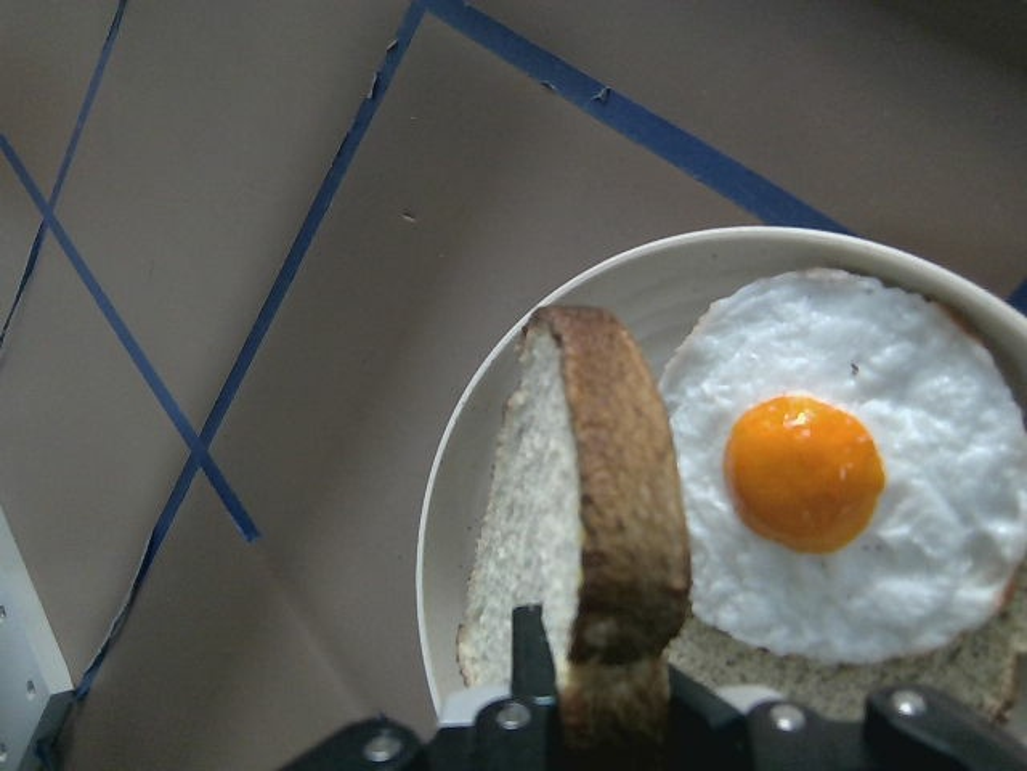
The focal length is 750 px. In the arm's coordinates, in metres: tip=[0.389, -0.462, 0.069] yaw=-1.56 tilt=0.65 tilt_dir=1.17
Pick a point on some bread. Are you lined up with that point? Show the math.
Bread: at (586, 505)
Where the gripper would land, going straight down: (571, 654)
Offset right in the picture ≈ 0.029 m
Offset up in the picture ≈ 0.033 m
Picture right, in the arm's axes = (cos(yaw), sin(yaw)) = (cos(-1.56), sin(-1.56)) = (0.011, -1.000)
Picture up, in the arm's axes = (-sin(yaw), cos(yaw)) = (1.000, 0.011)
Move = offset right · picture right + offset up · picture up = 0.029 · (0.011, -1.000) + 0.033 · (1.000, 0.011) = (0.033, -0.029) m
New position = tip + move = (0.389, -0.462) + (0.033, -0.029) = (0.422, -0.491) m
Distance to move = √(0.033² + (-0.029)²) = 0.044 m
Lined up (within 0.02 m)? 0.044 ≥ 0.02, so no
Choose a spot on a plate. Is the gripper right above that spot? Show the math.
Plate: at (661, 285)
Where the gripper would land, going straight down: (571, 654)
Offset right in the picture ≈ 0.003 m
Offset up in the picture ≈ 0.092 m
Picture right, in the arm's axes = (cos(yaw), sin(yaw)) = (cos(-1.56), sin(-1.56)) = (0.011, -1.000)
Picture up, in the arm's axes = (-sin(yaw), cos(yaw)) = (1.000, 0.011)
Move = offset right · picture right + offset up · picture up = 0.003 · (0.011, -1.000) + 0.092 · (1.000, 0.011) = (0.092, -0.002) m
New position = tip + move = (0.389, -0.462) + (0.092, -0.002) = (0.481, -0.464) m
Distance to move = √(0.092² + (-0.002)²) = 0.092 m
Lined up (within 0.02 m)? 0.092 ≥ 0.02, so no
